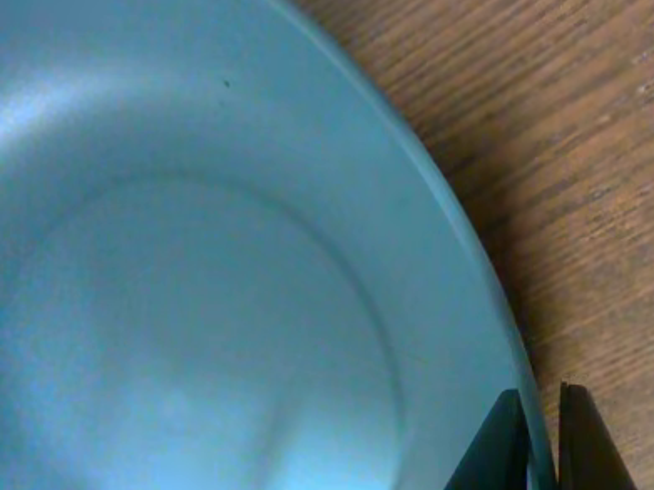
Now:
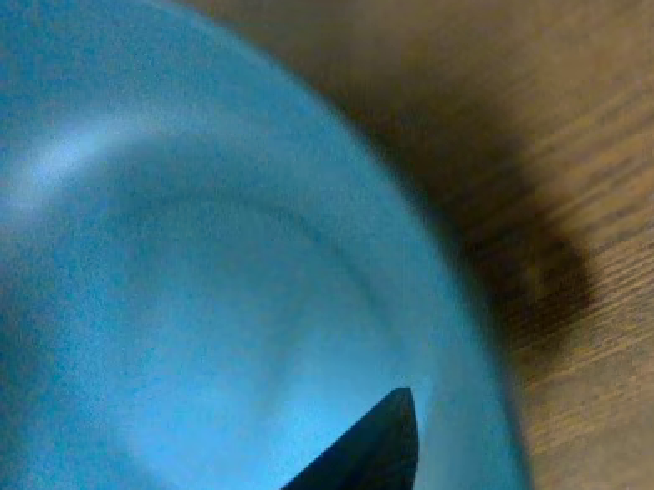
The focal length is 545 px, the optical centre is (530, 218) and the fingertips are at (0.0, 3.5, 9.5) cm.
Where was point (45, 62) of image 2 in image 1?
out of view
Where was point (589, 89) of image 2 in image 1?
[530, 51]
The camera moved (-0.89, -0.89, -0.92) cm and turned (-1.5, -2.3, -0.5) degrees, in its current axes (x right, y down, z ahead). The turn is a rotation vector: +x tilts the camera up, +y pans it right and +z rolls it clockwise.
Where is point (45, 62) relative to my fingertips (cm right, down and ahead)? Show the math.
Same point in image 1: out of view, so can't triangulate
Depth by eye ≈ 14.0 cm
Right of the camera ≈ -12.6 cm
Down from the camera ≈ -4.1 cm
Offset = (right, down, depth) − fingertips = (-12.6, -4.1, 14.0) − (0.0, 3.5, 9.5) = (-12.6, -7.6, 4.5) cm
Between the fingers? no
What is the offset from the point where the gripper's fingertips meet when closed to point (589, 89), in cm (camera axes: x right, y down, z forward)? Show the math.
Same point in image 1: (530, 51)
Lens distortion: small
Corrected for the turn = (530, 51) rotated by (1.5, 2.3, 0.5) degrees = (554, 35)
Parallax in y = 35 − 89 = -54 px
Pixels from centre = 35 − 218 = -183 px
Depth = (focal length × move down − pixels from centre × move ahead) / parallax = (545 × (-0.89) − (-183) × (-0.92)) / (-54) = (-485.05 − 168.36) / (-54) = -653.41 / (-54) = 12.1 cm
Right of the camera = (x − centre x) × depth / focal length = (589 − 530) × 12.1 / 545 = 1.3 cm
Down from the camera = (y − centre y) × depth / focal length = (89 − 218) × 12.1 / 545 = -2.9 cm
Offset = (right, down, depth) − fingertips = (1.3, -2.9, 12.1) − (0.0, 3.5, 9.5) = (1.3, -6.4, 2.6) cm
Between the fingers? no
